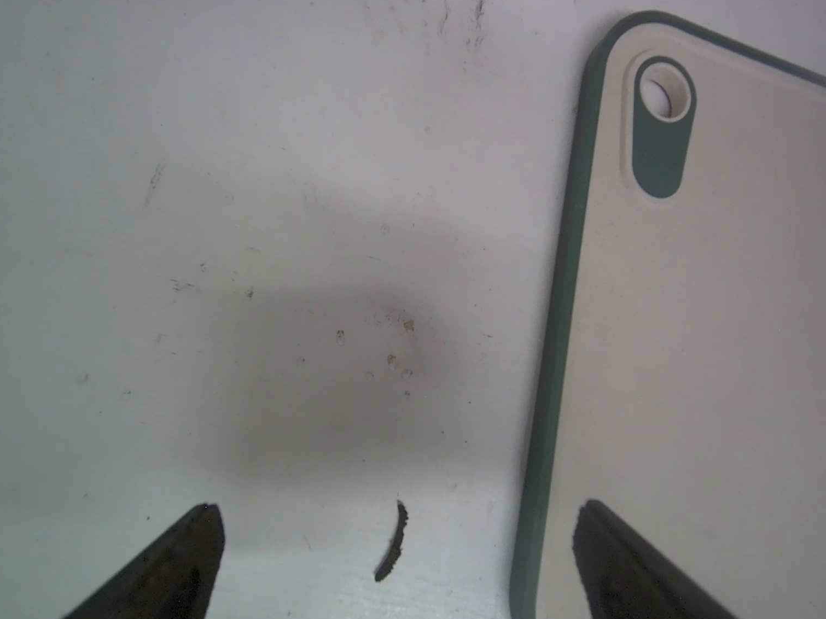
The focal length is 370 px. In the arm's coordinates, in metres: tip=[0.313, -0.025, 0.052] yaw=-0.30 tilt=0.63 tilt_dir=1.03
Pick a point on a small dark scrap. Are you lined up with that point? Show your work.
Small dark scrap: pixel (397, 544)
Where the gripper would land, going straight down: (383, 472)
Gap right in the picture ≈ 0.005 m
Gap up in the picture ≈ -0.024 m
Picture right, in the arm's axes = (cos(yaw), sin(yaw)) = (cos(-0.30), sin(-0.30)) = (0.955, -0.296)
Picture up, in the arm's axes = (-sin(yaw), cos(yaw)) = (0.296, 0.955)
Move = gap right * picture right + gap up * picture up = 0.005 * (0.955, -0.296) + (-0.024) * (0.296, 0.955) = (-0.002, -0.024) m
Target = tip + move = (0.313, -0.025) + (-0.002, -0.024) = (0.311, -0.049) m
Distance to move = sqrt((-0.002)^2 + (-0.024)^2) = 0.024 m
Lined up (within 0.02 m)? 0.024 >= 0.02, so no
